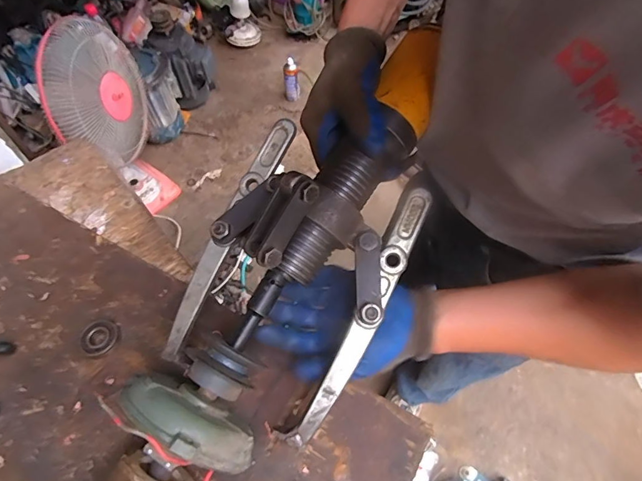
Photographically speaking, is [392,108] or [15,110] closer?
[392,108]

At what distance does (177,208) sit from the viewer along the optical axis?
149.3 centimetres

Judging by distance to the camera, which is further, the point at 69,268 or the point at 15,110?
the point at 15,110

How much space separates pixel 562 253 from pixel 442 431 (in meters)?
0.974

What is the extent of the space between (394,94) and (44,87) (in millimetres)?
1020

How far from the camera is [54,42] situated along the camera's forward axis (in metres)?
1.023

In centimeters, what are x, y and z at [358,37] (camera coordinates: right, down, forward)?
(3.4, -18.5, 37.1)

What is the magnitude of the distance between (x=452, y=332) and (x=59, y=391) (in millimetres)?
396

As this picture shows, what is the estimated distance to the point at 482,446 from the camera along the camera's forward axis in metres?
1.145

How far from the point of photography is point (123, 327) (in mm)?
441

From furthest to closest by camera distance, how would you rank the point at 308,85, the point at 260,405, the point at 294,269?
the point at 308,85 > the point at 260,405 > the point at 294,269

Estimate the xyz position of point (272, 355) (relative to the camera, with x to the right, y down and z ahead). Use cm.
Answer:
(-5.0, 12.1, 42.4)

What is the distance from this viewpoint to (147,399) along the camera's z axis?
299 millimetres

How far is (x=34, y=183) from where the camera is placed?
56.0 cm

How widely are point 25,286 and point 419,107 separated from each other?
1.562ft

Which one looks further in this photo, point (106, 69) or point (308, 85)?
point (308, 85)

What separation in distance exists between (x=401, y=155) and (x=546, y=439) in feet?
3.826

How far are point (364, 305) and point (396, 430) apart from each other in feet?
0.454

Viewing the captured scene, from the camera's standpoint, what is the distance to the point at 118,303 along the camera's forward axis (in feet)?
1.495

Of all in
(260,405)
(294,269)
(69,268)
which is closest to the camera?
(294,269)

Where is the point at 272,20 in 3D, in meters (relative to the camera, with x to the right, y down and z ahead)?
(-0.245, -1.121, 2.081)

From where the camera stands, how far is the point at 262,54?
195.9 cm

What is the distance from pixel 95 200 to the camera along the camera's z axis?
0.543m
